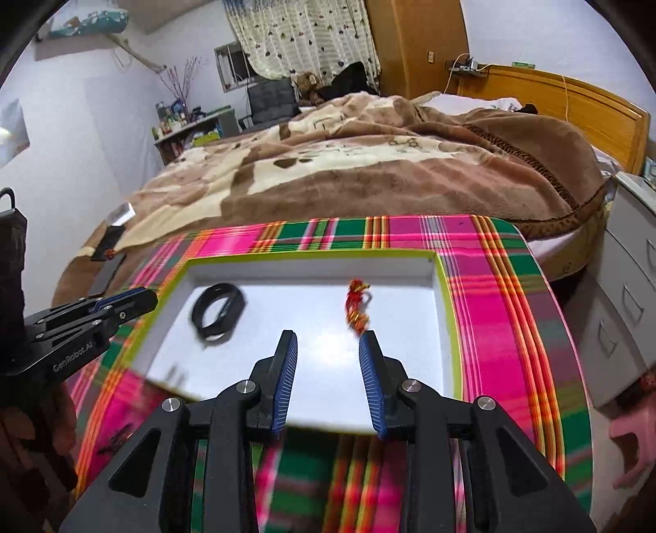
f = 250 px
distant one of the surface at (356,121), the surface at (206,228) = the surface at (356,121)
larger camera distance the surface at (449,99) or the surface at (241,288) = the surface at (449,99)
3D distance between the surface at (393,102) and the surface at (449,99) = 47.8 cm
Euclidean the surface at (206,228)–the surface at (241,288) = 35.1 cm
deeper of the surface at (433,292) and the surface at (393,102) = the surface at (393,102)
